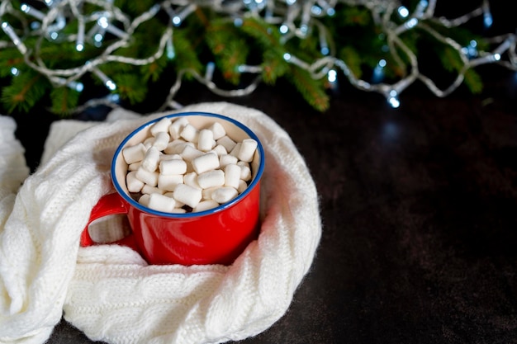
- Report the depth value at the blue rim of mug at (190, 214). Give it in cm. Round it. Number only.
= 49
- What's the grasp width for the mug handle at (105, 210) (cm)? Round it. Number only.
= 3
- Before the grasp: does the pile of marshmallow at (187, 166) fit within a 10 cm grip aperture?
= Yes
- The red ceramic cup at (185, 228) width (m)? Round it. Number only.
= 0.09
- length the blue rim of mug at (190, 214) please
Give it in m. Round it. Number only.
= 0.09
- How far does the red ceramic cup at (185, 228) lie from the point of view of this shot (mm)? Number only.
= 505
